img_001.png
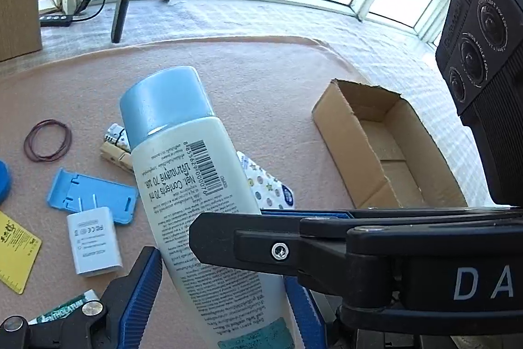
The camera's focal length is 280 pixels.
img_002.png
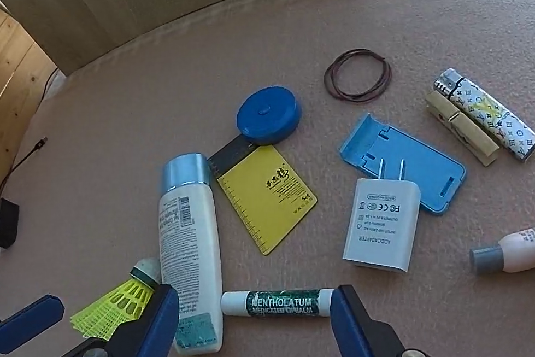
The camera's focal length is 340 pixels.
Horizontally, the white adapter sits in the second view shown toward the right.
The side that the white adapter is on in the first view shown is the left.
